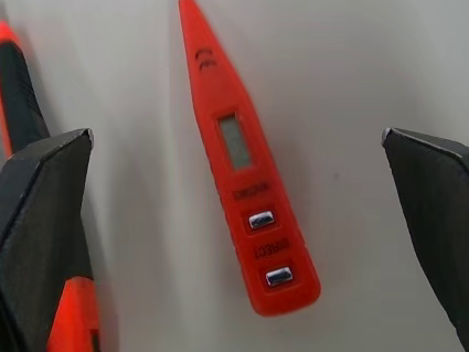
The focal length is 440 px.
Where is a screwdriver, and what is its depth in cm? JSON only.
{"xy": [278, 272], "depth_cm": 10.7}
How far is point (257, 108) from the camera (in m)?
0.134
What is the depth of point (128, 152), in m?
0.137
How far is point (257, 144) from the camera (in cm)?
12.1
